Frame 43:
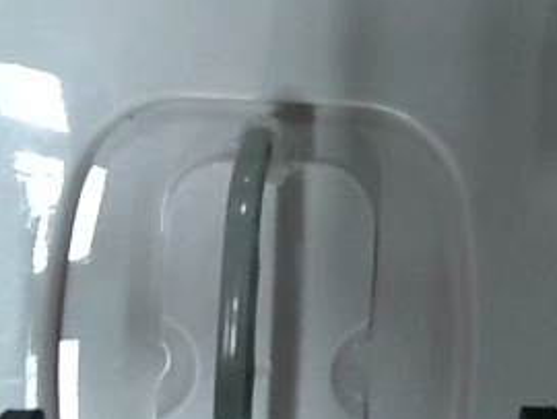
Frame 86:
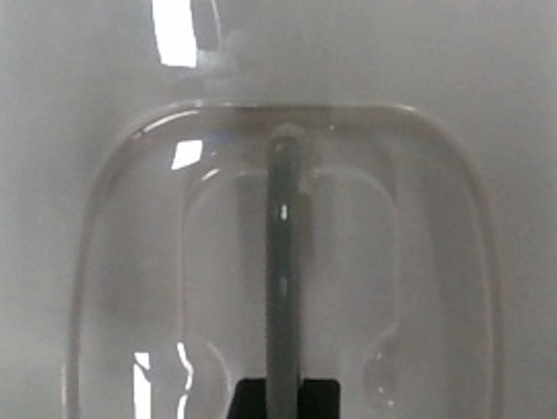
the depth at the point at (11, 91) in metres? 0.191 m
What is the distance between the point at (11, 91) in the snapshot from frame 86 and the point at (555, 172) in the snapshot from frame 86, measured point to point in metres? 0.132 m
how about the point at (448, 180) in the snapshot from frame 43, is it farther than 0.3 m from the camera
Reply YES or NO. NO
